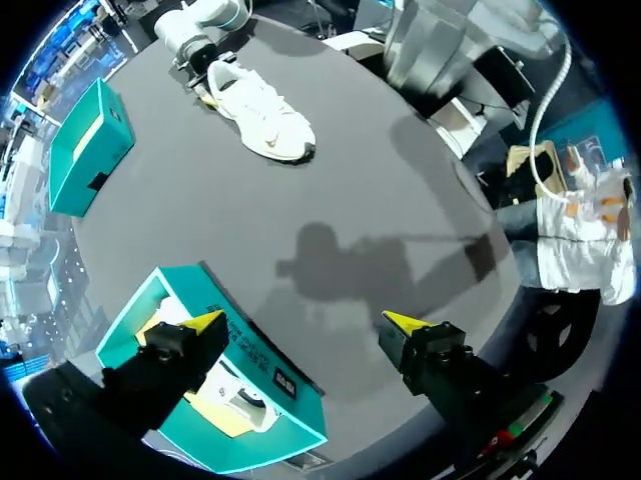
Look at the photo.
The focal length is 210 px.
<question>How far does the camera sit from the surface at (176,282)? No need to be exact.</question>
<answer>Looking through the camera, the surface at (176,282) is about 25cm away.</answer>
<question>Tell me how far into the scene the surface at (298,176) sits, measured from the camera. No need to be exact.</question>
<answer>Seen from the camera, the surface at (298,176) lies at a depth of 39cm.</answer>
<question>From the viewpoint of this shot, is the surface at (256,253) under 30cm away?</question>
<answer>no</answer>
<question>From where this photo was taken, how far away is the surface at (241,354)? No need to be exact.</question>
<answer>The surface at (241,354) has a depth from the camera of 27cm.</answer>
<question>What is the distance between the camera and the surface at (388,300)? No need to be exact.</question>
<answer>The distance from the camera to the surface at (388,300) is 39cm.</answer>
